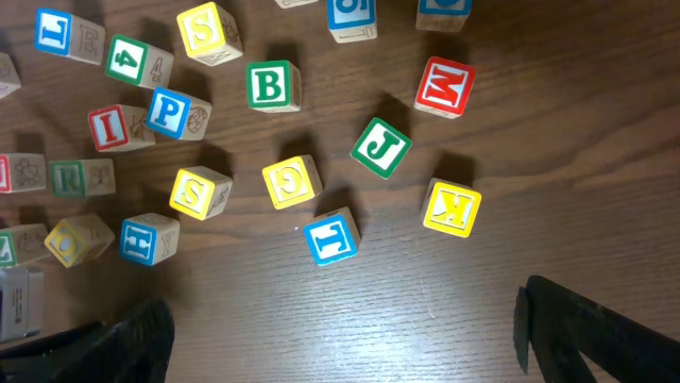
If y increases upward from the bottom of the image, is the y of the wooden cube near [202, 189] minus the y of the wooden block near [69, 36] negative or positive? Negative
If some code reports x(the wooden block near [69, 36]) < x(the wooden cube near [202, 189]) for this photo, which way across the image, left or right, does its x-axis run? Right
If the wooden block near [69, 36] were nudged slightly leftward in the image, would it get farther sideways from the wooden cube near [202, 189]? Yes
